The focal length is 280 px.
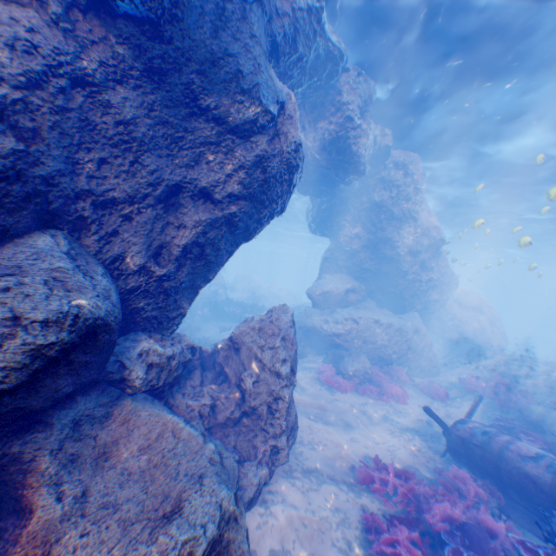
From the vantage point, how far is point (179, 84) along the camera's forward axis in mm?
4820

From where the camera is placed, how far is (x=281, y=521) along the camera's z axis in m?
5.70

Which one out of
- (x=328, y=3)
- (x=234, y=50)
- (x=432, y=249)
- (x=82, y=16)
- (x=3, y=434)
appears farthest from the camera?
(x=432, y=249)

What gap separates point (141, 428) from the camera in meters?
4.71

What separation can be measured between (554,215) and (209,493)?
29.5 m

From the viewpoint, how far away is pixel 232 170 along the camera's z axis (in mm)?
5766

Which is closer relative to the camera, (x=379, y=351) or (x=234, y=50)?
(x=234, y=50)

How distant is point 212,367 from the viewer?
8.25 metres

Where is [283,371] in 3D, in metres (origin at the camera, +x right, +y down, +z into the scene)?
(0.14, 2.29, 6.82)

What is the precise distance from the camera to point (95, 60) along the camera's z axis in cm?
402

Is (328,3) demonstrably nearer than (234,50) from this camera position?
No

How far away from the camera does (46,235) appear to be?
3664 mm

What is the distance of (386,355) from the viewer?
50.2 ft

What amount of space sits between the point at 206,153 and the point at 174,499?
5.77 m

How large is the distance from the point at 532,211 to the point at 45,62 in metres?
28.9

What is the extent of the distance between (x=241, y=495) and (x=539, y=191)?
23921 mm

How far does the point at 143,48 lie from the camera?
169 inches

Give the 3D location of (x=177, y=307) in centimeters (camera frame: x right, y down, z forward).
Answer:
(-218, 65, 603)

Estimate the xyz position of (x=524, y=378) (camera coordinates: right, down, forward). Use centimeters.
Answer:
(1292, 526, 1458)

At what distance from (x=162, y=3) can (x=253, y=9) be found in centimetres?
237

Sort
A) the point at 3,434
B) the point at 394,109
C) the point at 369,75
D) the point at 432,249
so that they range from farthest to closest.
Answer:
the point at 432,249, the point at 394,109, the point at 369,75, the point at 3,434

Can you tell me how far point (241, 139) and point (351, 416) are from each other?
415 inches

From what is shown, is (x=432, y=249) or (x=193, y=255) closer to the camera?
(x=193, y=255)
